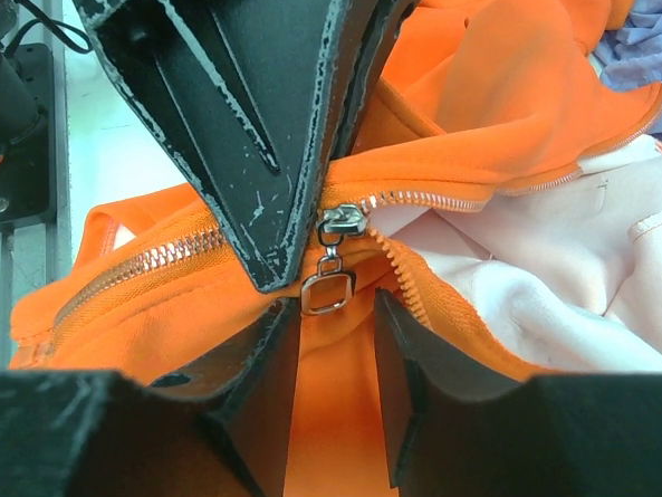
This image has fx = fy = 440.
> What is the depth value of the silver zipper slider at column 344, row 220? Give it in cm. Don't use digits.
Twelve centimetres.
> Find the depth of point column 12, row 35. Give it in cm. Don't use digits.
Forty-one centimetres.
> In three-dimensional space, how far apart are point column 633, row 293 and the silver zipper slider at column 344, row 220? Give it in cm. Don't use digits.
Twenty-one centimetres.
